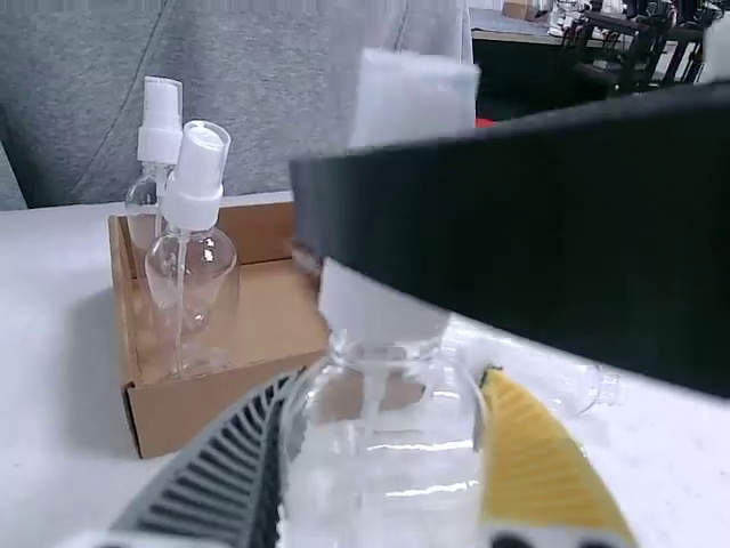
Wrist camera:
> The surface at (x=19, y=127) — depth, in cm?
41.4 cm.
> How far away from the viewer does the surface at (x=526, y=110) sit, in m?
2.013 m.
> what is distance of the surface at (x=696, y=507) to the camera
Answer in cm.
26.5 cm.
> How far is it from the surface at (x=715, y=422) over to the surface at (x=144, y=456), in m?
0.328 m.
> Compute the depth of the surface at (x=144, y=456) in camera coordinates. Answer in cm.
24.5 cm.
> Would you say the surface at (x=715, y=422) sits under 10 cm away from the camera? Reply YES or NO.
NO.
